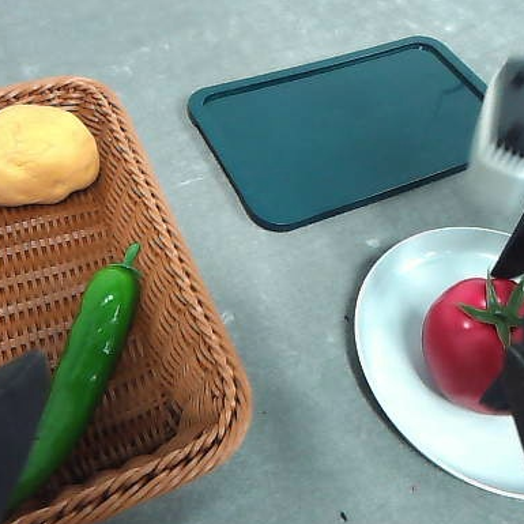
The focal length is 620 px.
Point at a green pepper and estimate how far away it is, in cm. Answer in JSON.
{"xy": [85, 358], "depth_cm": 33.8}
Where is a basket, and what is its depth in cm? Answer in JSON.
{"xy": [200, 353], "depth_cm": 32.9}
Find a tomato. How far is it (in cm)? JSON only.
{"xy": [472, 345], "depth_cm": 34.6}
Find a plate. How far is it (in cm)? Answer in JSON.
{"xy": [391, 325], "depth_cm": 41.0}
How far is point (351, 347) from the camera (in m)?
0.40
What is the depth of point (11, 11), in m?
0.60
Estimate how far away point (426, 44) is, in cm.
62.4
